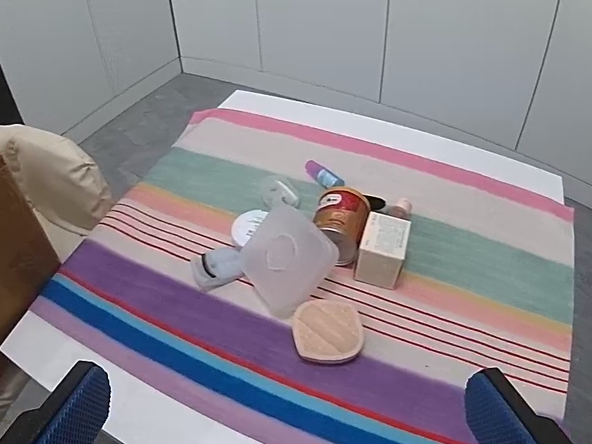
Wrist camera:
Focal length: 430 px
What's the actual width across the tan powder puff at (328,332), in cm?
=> It measures about 6.5 centimetres.
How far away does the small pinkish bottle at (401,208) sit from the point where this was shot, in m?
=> Its depth is about 0.461 metres.
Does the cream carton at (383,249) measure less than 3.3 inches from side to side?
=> yes
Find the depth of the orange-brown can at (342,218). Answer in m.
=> Roughly 0.414 metres.
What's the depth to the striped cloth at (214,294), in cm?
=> I'd say 42.5 centimetres.
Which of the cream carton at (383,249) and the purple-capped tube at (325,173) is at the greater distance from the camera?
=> It would be the purple-capped tube.
